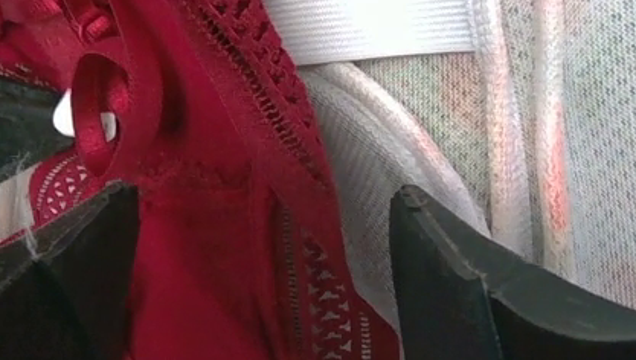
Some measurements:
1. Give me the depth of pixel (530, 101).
It's 144 mm away.
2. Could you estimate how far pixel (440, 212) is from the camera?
Roughly 123 mm.
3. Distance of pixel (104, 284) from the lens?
Somewhere near 117 mm.
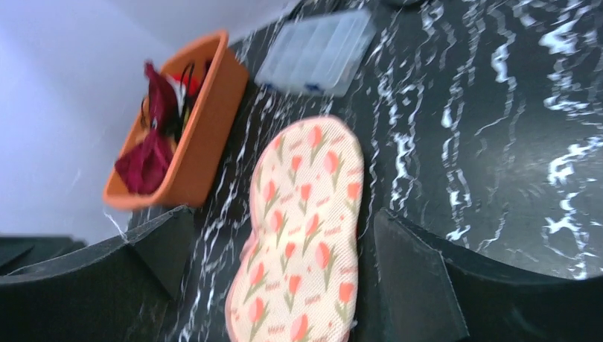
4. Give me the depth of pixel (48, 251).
It's 330 mm away.
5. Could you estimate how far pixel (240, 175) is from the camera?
Roughly 584 mm.
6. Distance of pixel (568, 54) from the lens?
Somewhere near 327 mm.
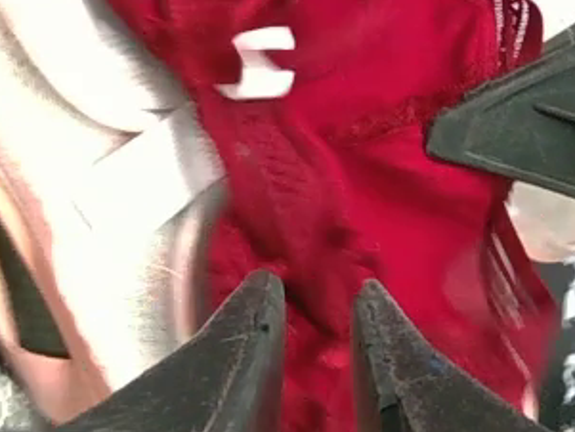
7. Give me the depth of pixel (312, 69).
It's 237 mm away.
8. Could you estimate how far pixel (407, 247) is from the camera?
Roughly 250 mm.
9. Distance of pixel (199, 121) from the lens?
Somewhere near 234 mm.
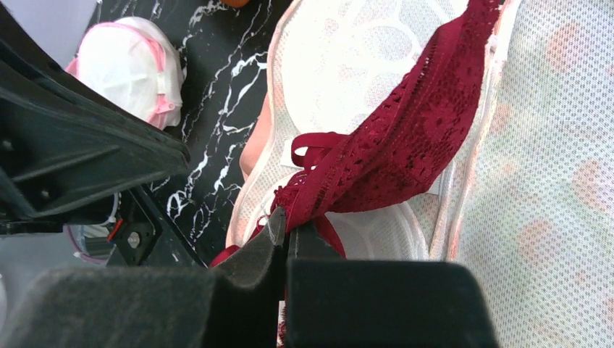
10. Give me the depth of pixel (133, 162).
It's 171 mm away.
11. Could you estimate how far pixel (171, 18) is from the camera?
Roughly 399 mm.
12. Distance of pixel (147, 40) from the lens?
Somewhere near 353 mm.
